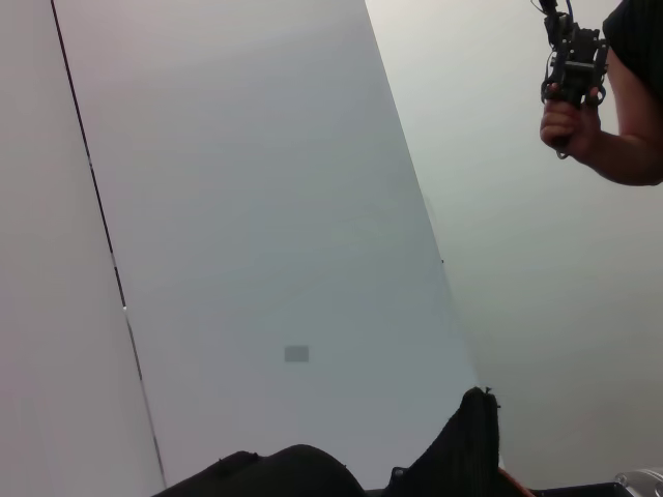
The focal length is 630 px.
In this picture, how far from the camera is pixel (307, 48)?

Around 33.1 in

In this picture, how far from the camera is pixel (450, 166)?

Around 62.4 in

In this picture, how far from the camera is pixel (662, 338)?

Around 54.5 in

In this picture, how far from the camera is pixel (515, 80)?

Around 60.3 in

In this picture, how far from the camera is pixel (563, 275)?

Around 57.0 in

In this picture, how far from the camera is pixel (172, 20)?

Around 33.3 in

